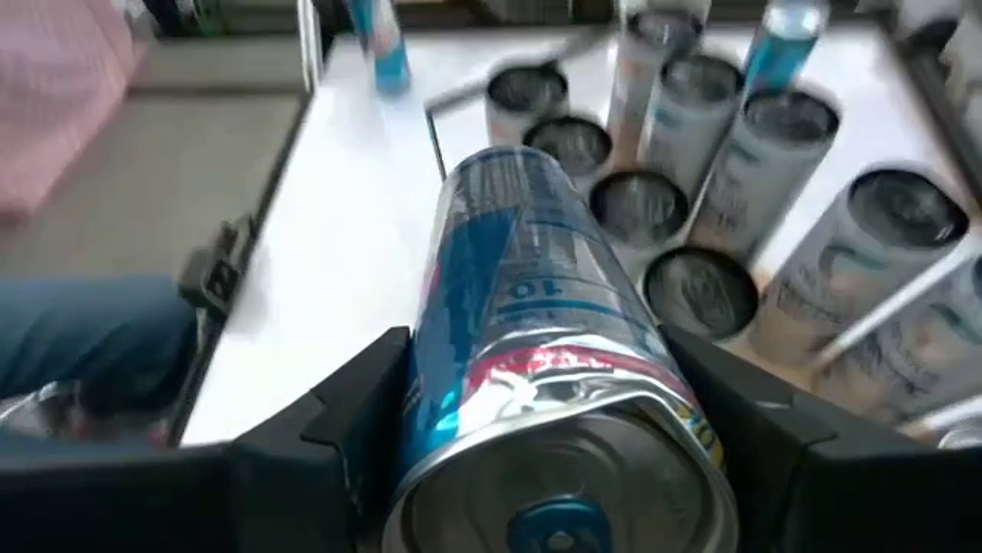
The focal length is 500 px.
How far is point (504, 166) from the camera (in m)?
0.137
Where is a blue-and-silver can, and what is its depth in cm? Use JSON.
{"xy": [563, 453], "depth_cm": 6.9}
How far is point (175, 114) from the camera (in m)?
1.867
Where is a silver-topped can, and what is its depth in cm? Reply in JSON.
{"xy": [786, 125], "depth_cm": 29.7}
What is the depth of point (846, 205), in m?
0.266
